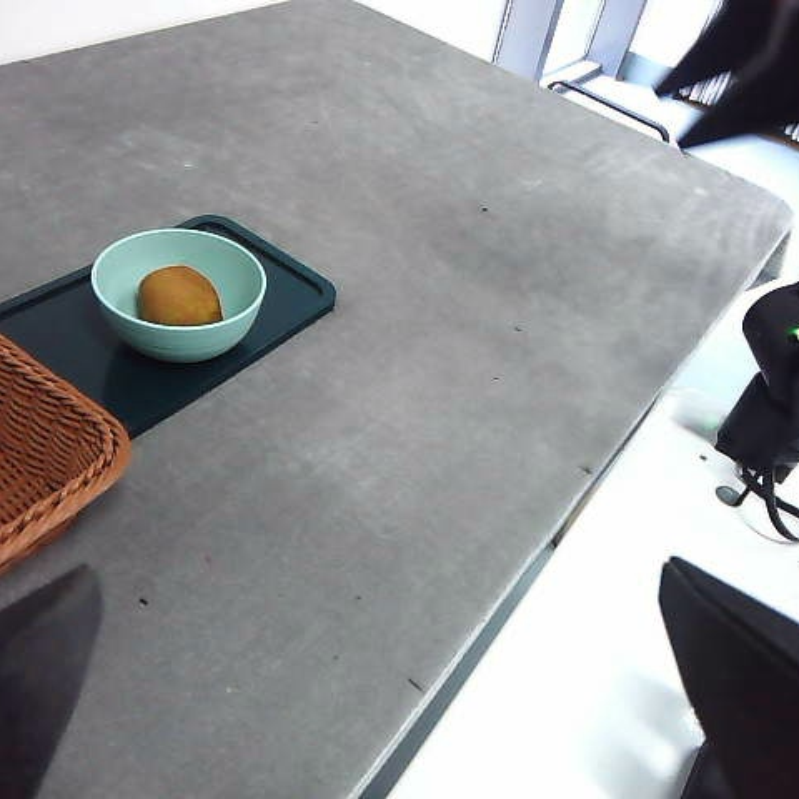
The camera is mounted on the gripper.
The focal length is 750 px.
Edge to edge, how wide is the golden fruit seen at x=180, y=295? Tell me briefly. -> I'd estimate 5.7 centimeters.
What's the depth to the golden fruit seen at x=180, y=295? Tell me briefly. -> 54.2 centimeters, roughly.
